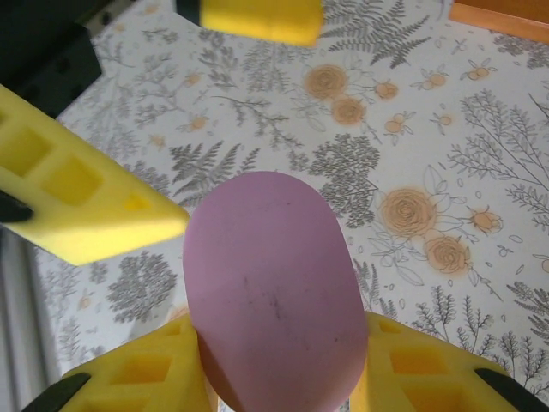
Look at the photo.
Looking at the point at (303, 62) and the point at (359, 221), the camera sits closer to the point at (359, 221).
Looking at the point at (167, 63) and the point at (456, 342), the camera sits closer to the point at (456, 342).
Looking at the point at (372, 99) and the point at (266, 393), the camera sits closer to the point at (266, 393).
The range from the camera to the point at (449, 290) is 23.4 cm.
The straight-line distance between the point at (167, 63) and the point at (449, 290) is 35.5 cm.
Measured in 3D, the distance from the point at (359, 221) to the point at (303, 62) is 17.4 cm.
